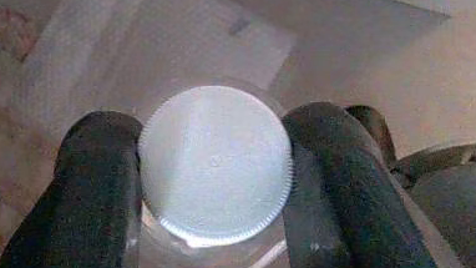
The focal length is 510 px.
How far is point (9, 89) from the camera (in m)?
0.705
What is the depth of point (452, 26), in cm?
56.6
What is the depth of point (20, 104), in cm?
70.1
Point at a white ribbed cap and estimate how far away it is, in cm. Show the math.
Pixel: (216, 158)
Endpoints: (209, 87), (222, 244)
Size in pixels = √((222 - 209)² + (244 - 87)²) = 158 px
Real size ≈ 2.8 cm
Depth = focal length · real size / size in pixels = 510 · 2.8 / 158 = 9.0 cm
